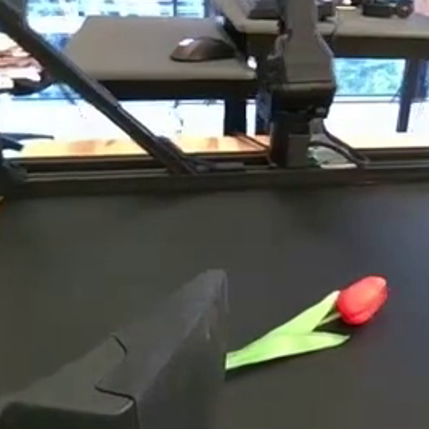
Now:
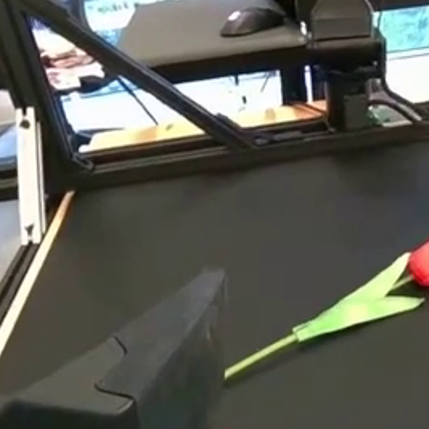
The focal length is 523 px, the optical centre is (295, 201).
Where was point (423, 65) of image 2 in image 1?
[360, 111]
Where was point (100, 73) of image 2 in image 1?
[35, 77]
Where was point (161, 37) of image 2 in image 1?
[109, 52]
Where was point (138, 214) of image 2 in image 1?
[70, 228]
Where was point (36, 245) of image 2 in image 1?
out of view
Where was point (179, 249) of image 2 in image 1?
[109, 267]
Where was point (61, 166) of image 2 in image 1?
out of view
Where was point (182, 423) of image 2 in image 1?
on the gripper
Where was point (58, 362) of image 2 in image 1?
out of view
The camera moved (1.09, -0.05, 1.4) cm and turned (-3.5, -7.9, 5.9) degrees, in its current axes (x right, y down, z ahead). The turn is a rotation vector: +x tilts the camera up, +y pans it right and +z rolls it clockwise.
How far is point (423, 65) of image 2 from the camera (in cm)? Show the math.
Match in image 1: (360, 111)
Lens distortion: small
Without the rotation = (360, 111) rotated by (3.5, 7.9, -5.9) degrees = (424, 65)
Parallax in x = 424 - 423 = 1 px, too small to triangulate
Depth ≈ 308.6 cm
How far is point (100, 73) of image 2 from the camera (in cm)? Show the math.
Match in image 1: (35, 77)
Lens distortion: small
Without the rotation = (35, 77) rotated by (3.5, 7.9, -5.9) degrees = (104, 74)
Parallax in x = 104 - 100 = 4 px, too small to triangulate
Depth ≈ 234.4 cm
